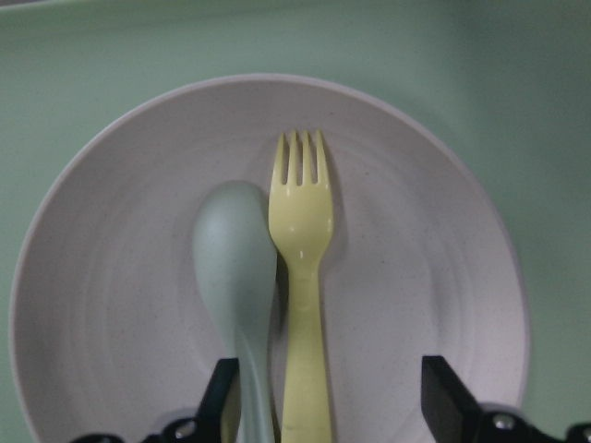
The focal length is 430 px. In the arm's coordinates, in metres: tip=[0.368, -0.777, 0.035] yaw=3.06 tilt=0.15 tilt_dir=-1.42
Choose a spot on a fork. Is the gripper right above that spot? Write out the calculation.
Fork: pixel (303, 277)
Going straight down, the gripper lands at: (328, 362)
Error right in the image ≈ -0.010 m
Error up in the image ≈ 0.036 m
Image right, in the arm's axes = (cos(yaw), sin(yaw)) = (cos(3.06), sin(3.06)) = (-0.997, 0.082)
Image up, in the arm's axes = (-sin(yaw), cos(yaw)) = (-0.082, -0.997)
Move = error right × image right + error up × image up = -0.010 × (-0.997, 0.082) + 0.036 × (-0.082, -0.997) = (0.007, -0.037) m
New position = tip + move = (0.368, -0.777) + (0.007, -0.037) = (0.375, -0.814) m
Length of the move = √(0.007² + (-0.037)²) = 0.038 m
Lined up (within 0.02 m)? 0.038 ≥ 0.02, so no
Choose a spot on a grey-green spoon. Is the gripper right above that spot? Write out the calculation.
Grey-green spoon: pixel (235, 268)
Going straight down, the gripper lands at: (328, 362)
Error right in the image ≈ -0.035 m
Error up in the image ≈ 0.041 m
Image right, in the arm's axes = (cos(yaw), sin(yaw)) = (cos(3.06), sin(3.06)) = (-0.997, 0.082)
Image up, in the arm's axes = (-sin(yaw), cos(yaw)) = (-0.082, -0.997)
Move = error right × image right + error up × image up = -0.035 × (-0.997, 0.082) + 0.041 × (-0.082, -0.997) = (0.032, -0.044) m
New position = tip + move = (0.368, -0.777) + (0.032, -0.044) = (0.400, -0.821) m
Length of the move = √(0.032² + (-0.044)²) = 0.054 m
Lined up (within 0.02 m)? 0.054 ≥ 0.02, so no
